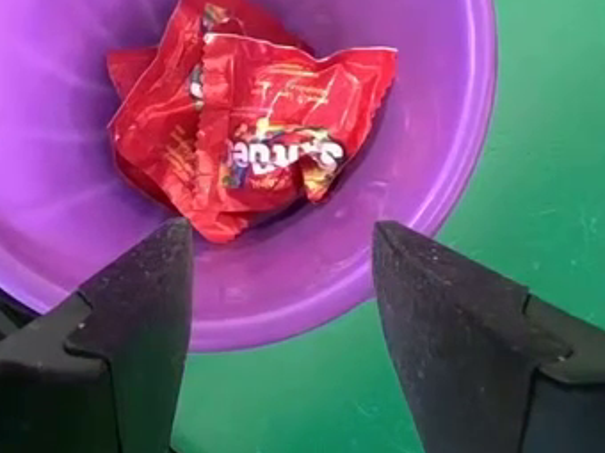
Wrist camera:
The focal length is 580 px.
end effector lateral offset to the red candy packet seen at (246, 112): left 0.5 centimeters
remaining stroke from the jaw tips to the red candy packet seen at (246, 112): 11.8 centimeters
